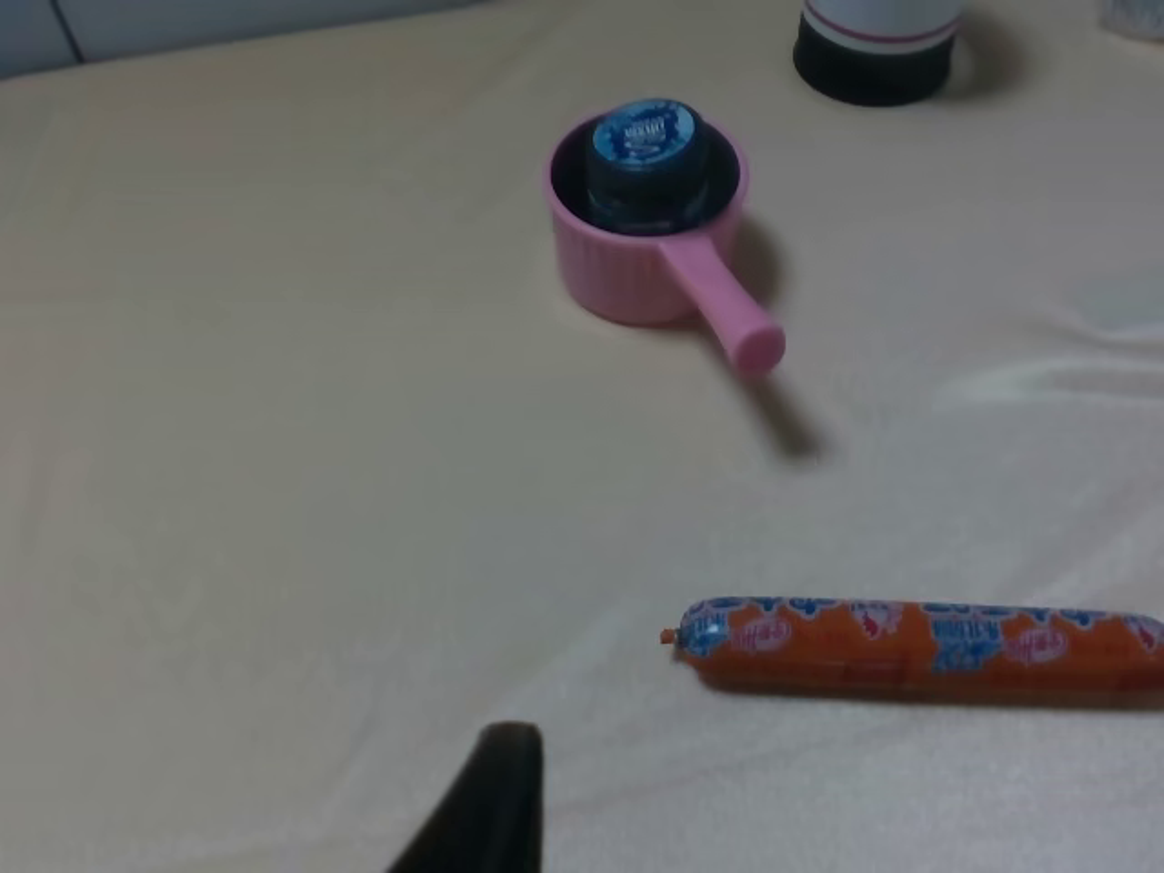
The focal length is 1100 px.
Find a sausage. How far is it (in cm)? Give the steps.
Location: (797, 644)
Endpoints: (910, 693), (914, 602)
Size in the image = √((914 - 910)² + (693 - 602)²) = 91 px
Real size ≈ 3.0 cm
Distance from the camera = focal length · real size / size in the image = 1100 · 3.0 / 91 = 36.3 cm
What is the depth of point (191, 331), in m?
0.495
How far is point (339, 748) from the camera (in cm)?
37.9
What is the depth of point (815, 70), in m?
0.576
